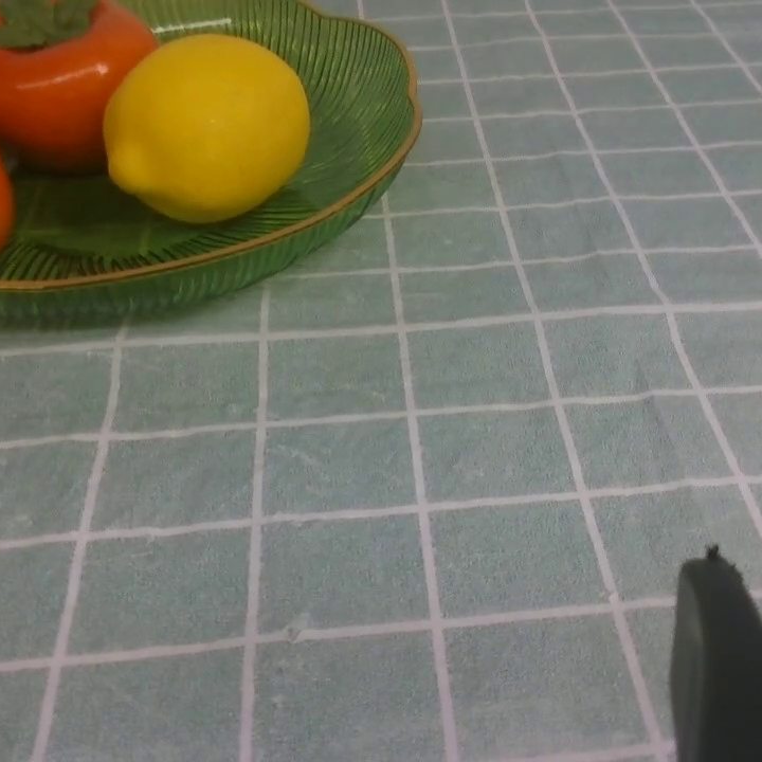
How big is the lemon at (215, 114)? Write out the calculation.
Physical size ≈ 7.5 cm
Edge pixels: (156, 209), (259, 45)
Apparent size = sqrt((259 - 156)^2 + (209 - 45)^2) = 194 px
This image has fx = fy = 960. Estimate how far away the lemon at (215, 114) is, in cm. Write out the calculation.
Distance = focal length * physical size / apparent size = 960 * 7.5 / 194 = 37.1 cm
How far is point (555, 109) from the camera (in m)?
0.468
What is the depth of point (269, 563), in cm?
26.7
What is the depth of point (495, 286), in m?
0.362
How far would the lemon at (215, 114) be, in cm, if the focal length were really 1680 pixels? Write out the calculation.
Distance = focal length * physical size / apparent size = 1680 * 7.5 / 194 = 64.9 cm
